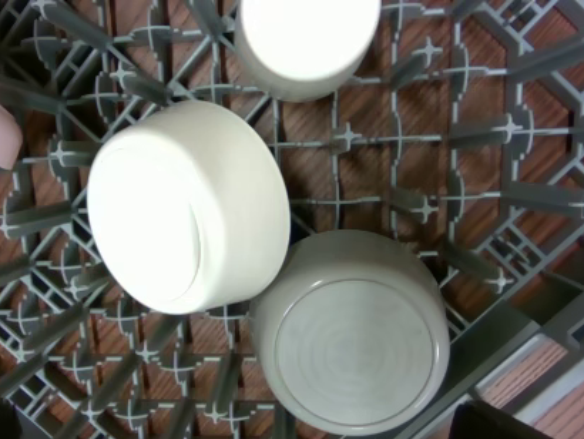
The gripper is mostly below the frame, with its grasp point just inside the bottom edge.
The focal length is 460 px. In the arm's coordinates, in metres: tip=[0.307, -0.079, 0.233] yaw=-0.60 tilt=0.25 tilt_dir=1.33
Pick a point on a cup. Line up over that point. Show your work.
Cup: at (308, 34)
Spot straight below the gripper: (260, 266)
Error right in the image ≈ 0.020 m
Error up in the image ≈ 0.106 m
Image right, in the arm's axes = (cos(yaw), sin(yaw)) = (cos(-0.60), sin(-0.60)) = (0.825, -0.565)
Image up, in the arm's axes = (-sin(yaw), cos(yaw)) = (0.565, 0.825)
Move = error right × image right + error up × image up = 0.020 × (0.825, -0.565) + 0.106 × (0.565, 0.825) = (0.076, 0.076) m
Target = tip + move = (0.307, -0.079) + (0.076, 0.076) = (0.383, -0.003) m
Distance to move = √(0.076² + 0.076²) = 0.107 m
Already lined up (within 0.02 m)? 0.107 ≥ 0.02, so no
